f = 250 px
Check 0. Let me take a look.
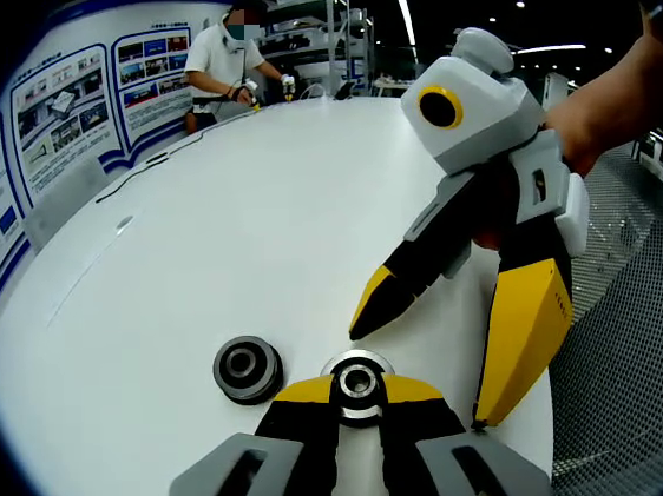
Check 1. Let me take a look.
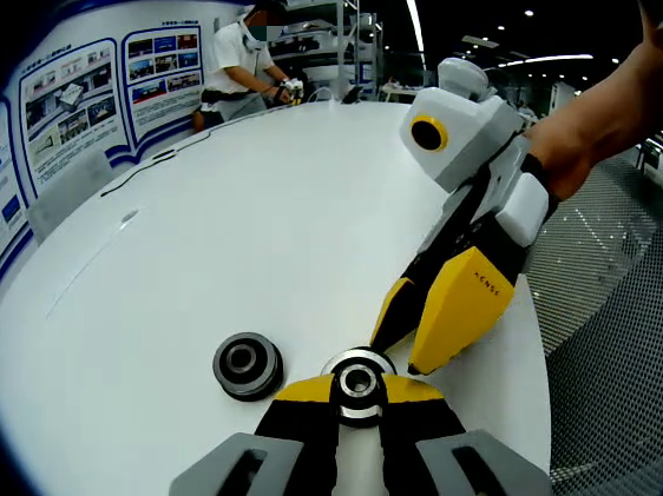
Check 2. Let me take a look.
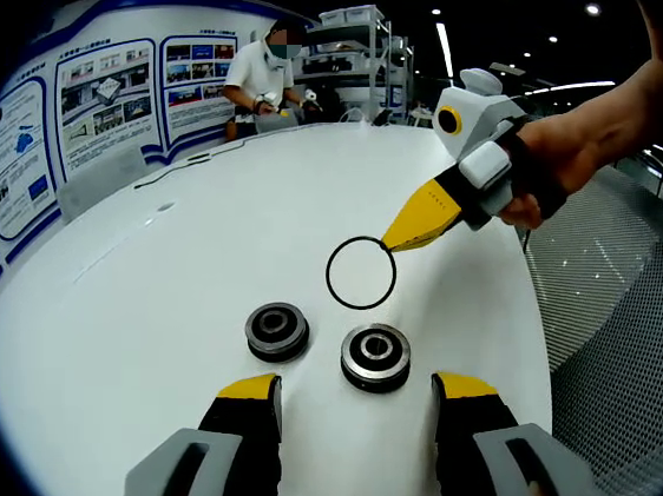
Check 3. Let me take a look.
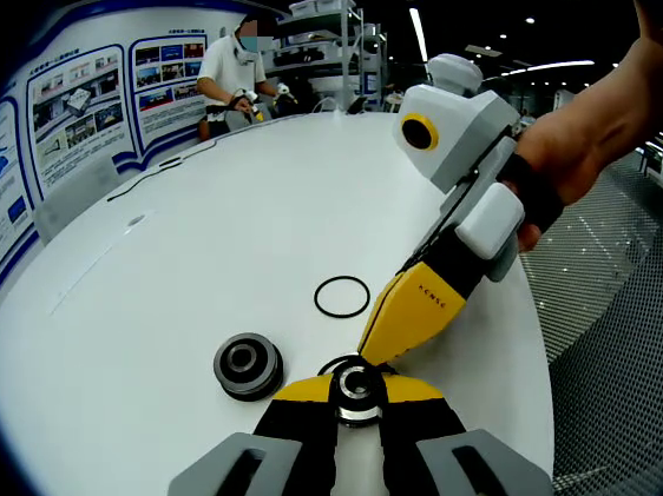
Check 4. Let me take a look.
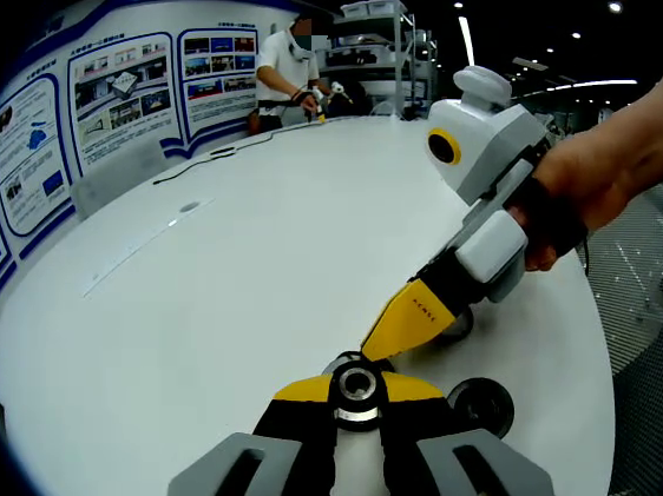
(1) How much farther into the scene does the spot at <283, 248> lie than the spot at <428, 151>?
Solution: The additional distance from the camera to the spot at <283, 248>, beyond the spot at <428, 151>, is 10.1 cm.
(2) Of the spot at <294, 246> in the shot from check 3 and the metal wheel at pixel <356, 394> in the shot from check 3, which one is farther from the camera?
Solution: Of the two, the metal wheel at pixel <356, 394> in the shot from check 3 and the spot at <294, 246> in the shot from check 3, the farther is the spot at <294, 246> in the shot from check 3.
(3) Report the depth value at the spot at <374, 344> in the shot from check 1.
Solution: Measured from the camera, the spot at <374, 344> in the shot from check 1 is 14.0 cm away.
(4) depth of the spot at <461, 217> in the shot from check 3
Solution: The picture puts the spot at <461, 217> in the shot from check 3 at a depth of 9.4 cm.
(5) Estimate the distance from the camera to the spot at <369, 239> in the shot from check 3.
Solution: The spot at <369, 239> in the shot from check 3 sits 25.5 cm from the camera.
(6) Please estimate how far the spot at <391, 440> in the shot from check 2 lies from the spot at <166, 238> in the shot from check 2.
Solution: The distance from the spot at <391, 440> in the shot from check 2 to the spot at <166, 238> in the shot from check 2 is 36.1 cm.
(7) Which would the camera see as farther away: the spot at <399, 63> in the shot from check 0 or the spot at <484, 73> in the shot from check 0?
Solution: Of the two, the spot at <399, 63> in the shot from check 0 and the spot at <484, 73> in the shot from check 0, the farther is the spot at <399, 63> in the shot from check 0.
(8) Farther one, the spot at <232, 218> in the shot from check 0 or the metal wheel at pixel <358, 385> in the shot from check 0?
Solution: Measured from the camera, the farther of the spot at <232, 218> in the shot from check 0 and the metal wheel at pixel <358, 385> in the shot from check 0 is the spot at <232, 218> in the shot from check 0.
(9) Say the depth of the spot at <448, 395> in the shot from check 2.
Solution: The spot at <448, 395> in the shot from check 2 lies at roughly 7.8 cm from the camera.
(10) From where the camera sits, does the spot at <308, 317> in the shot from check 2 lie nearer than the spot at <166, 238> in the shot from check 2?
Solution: yes
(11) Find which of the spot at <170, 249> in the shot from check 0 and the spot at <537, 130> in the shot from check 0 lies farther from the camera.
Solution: Comparing the spot at <170, 249> in the shot from check 0 with the spot at <537, 130> in the shot from check 0, the object at greater depth is the spot at <170, 249> in the shot from check 0.
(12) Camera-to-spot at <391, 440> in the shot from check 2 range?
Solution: The spot at <391, 440> in the shot from check 2 appears at a camera distance of 10.3 cm.
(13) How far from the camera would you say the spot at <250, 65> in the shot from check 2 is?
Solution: The spot at <250, 65> in the shot from check 2 is at a depth of 113.7 cm.
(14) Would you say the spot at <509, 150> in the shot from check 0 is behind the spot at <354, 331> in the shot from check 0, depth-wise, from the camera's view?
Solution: no
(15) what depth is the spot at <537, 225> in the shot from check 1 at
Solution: The estimated depth of the spot at <537, 225> in the shot from check 1 from the camera is 7.5 cm.
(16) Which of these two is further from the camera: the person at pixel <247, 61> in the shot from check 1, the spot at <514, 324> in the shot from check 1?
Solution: Seen from the camera, of the person at pixel <247, 61> in the shot from check 1 and the spot at <514, 324> in the shot from check 1 the further one is the person at pixel <247, 61> in the shot from check 1.
